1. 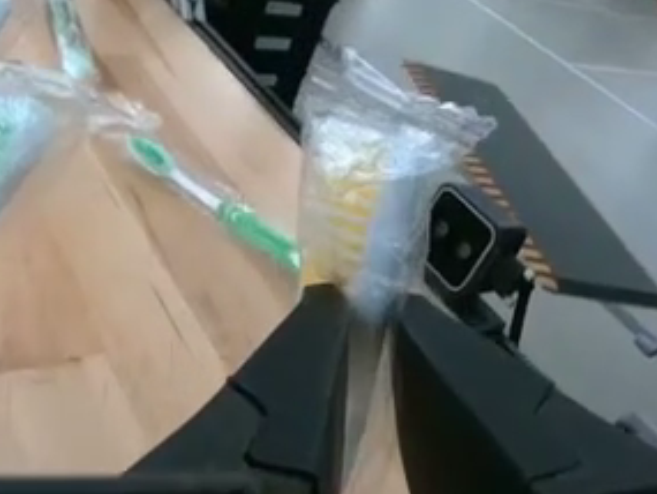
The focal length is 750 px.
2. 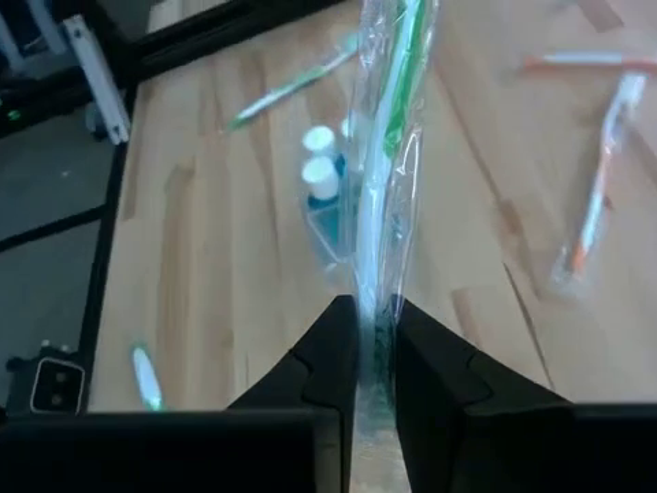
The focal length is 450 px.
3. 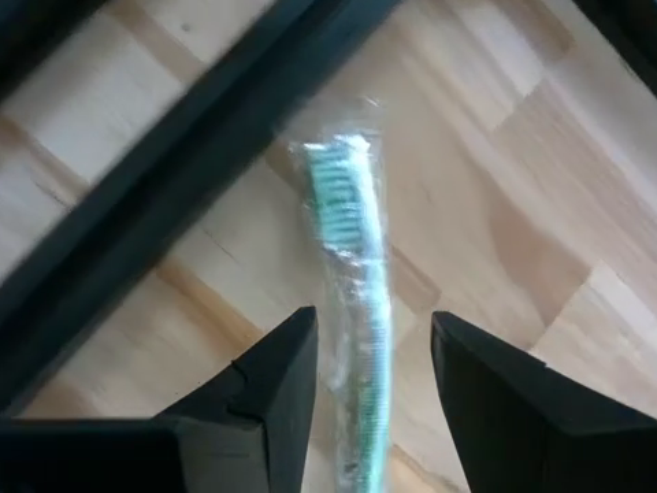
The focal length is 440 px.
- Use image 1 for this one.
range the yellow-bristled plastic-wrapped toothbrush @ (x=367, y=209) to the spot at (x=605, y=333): 2097 mm.
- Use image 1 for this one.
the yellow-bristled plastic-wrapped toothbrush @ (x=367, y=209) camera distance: 108 mm.
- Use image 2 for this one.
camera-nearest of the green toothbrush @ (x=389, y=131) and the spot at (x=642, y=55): The green toothbrush @ (x=389, y=131).
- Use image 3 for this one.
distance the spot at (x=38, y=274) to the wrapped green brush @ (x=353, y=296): 76 mm.
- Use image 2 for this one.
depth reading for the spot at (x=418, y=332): 86 mm.
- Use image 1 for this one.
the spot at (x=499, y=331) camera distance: 397 mm.
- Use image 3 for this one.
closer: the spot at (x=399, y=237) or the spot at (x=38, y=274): The spot at (x=38, y=274).
